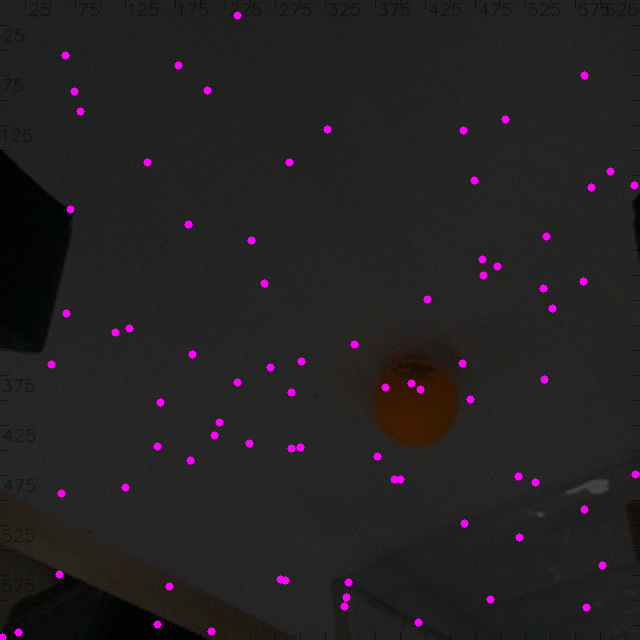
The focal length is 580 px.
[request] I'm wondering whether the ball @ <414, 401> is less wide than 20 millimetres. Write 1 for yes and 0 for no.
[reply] 0
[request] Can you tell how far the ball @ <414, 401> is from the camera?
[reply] 254 millimetres
